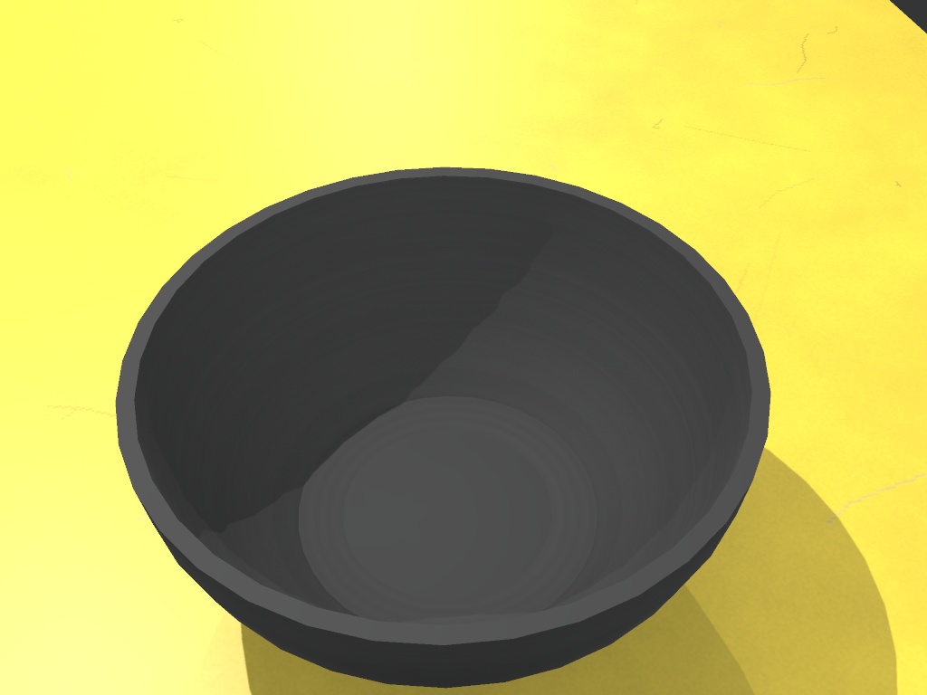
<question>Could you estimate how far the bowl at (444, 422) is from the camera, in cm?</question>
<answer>22.9 centimetres.</answer>
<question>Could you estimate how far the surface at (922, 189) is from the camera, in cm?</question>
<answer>29.3 centimetres.</answer>
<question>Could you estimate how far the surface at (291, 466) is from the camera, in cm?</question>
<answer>21.7 centimetres.</answer>
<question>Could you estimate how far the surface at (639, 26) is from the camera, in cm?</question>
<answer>35.5 centimetres.</answer>
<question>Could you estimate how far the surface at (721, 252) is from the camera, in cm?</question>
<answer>27.4 centimetres.</answer>
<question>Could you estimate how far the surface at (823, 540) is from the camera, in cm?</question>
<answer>21.3 centimetres.</answer>
